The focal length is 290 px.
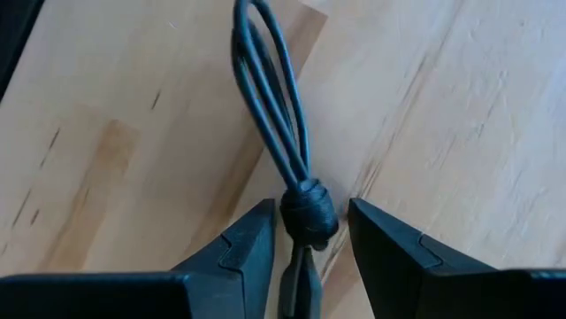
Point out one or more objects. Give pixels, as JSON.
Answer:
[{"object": "knotted black bundled USB cable", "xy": [283, 143]}]

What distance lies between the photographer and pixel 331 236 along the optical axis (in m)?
0.09

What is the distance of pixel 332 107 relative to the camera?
0.321ft

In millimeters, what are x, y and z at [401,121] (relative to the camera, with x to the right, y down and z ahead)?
(39, -13, 99)

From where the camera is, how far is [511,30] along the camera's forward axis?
0.10m

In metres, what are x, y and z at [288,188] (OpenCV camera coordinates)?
(0.000, 0.009, 0.088)

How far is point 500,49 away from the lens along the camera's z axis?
0.324ft

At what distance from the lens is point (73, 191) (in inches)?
3.78

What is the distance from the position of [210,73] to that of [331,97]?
0.135ft

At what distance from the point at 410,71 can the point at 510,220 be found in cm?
6.5

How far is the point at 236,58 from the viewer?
8.5 cm

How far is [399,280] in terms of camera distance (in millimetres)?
68

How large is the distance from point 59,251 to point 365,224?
0.10m

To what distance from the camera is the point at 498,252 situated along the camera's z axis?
0.10 meters

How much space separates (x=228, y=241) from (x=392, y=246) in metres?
0.04
